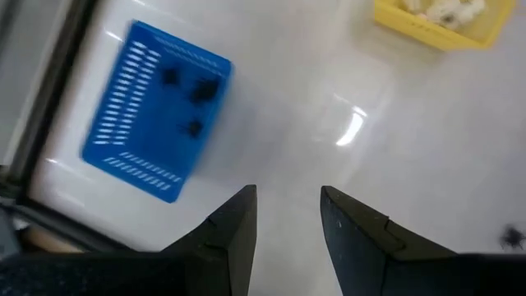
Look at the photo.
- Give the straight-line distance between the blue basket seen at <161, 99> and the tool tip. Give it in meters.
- 0.25 m
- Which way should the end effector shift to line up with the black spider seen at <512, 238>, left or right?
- right
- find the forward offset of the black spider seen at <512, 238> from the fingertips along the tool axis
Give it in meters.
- 0.14 m
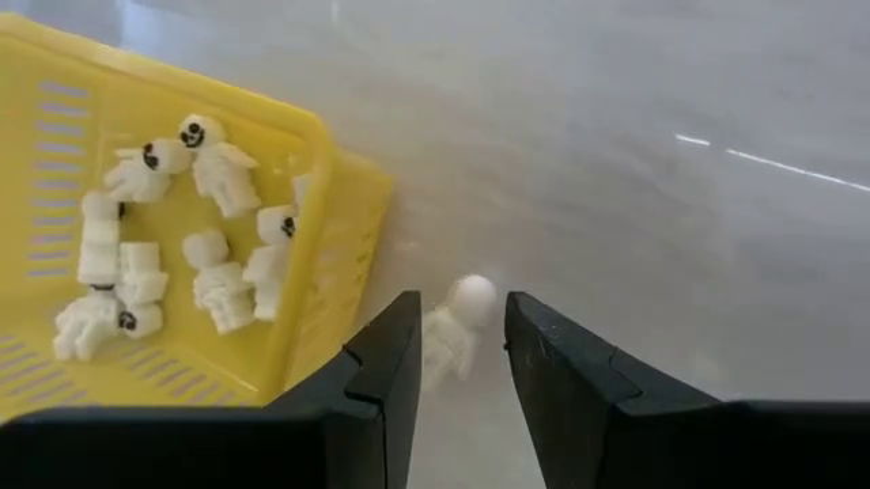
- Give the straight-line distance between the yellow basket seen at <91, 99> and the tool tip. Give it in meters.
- 0.15 m
